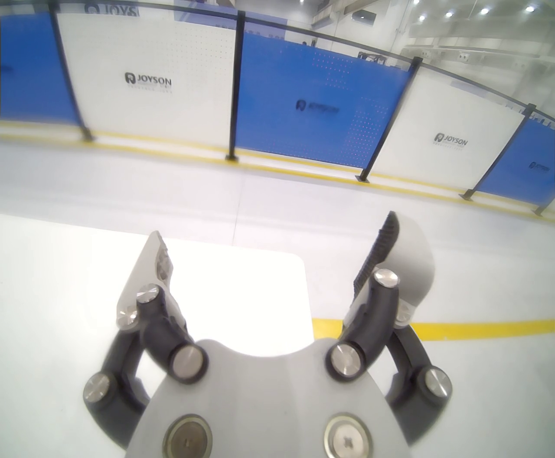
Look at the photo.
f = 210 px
What's the depth of the spot at pixel (465, 152) in this frame, in m? Round it.
About 2.1 metres.
Guess how far the spot at pixel (334, 137) is from the lens. I need it in m. Round it.
About 2.0 metres.
i need the depth for the spot at pixel (422, 340)
I need it in m. Round it.
About 1.0 metres.
